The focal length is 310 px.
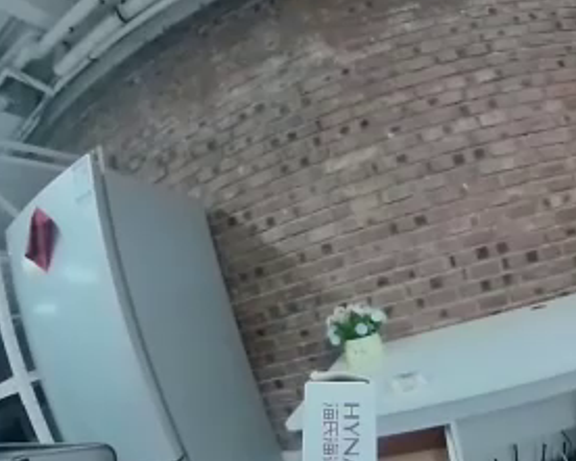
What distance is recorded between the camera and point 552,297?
87.1cm

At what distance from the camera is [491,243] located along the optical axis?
3.207 feet

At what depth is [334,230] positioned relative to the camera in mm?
1181

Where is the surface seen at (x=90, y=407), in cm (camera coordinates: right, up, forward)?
(-59.6, -46.6, 77.4)

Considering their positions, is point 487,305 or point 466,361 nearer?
point 466,361

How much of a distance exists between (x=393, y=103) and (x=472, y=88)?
0.991 feet

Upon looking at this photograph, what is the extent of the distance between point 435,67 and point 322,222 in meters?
0.735

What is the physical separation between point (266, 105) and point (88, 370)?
44.51 inches

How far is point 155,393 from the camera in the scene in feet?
2.386

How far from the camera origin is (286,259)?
4.055 feet

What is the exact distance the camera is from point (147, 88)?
5.192ft

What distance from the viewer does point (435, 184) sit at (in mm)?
1072

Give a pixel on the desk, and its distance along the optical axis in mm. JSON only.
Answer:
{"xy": [564, 336], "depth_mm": 513}

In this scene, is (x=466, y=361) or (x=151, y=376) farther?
(x=151, y=376)

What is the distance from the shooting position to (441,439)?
566 mm

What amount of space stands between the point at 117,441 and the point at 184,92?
1.413 meters

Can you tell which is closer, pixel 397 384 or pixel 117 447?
pixel 397 384

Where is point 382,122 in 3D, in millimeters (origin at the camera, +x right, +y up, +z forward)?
(336, 415, 1163)
